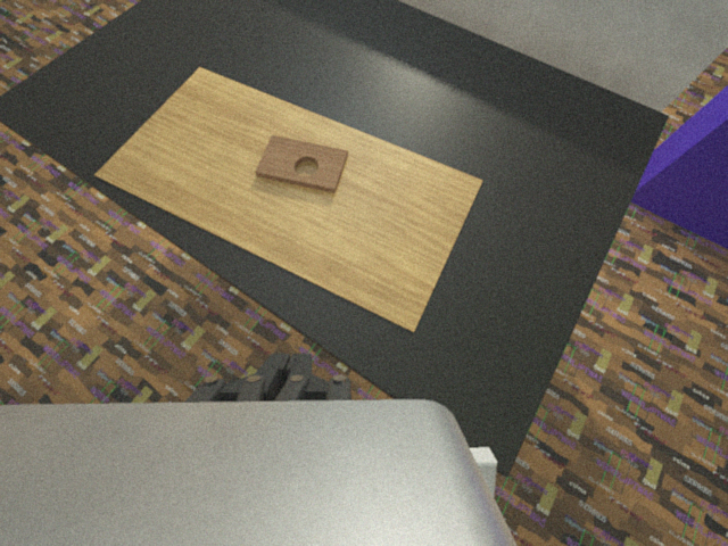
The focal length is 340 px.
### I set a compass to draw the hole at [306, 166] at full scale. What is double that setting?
35 mm

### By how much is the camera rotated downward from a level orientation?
68 deg

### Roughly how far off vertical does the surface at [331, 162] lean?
90 deg

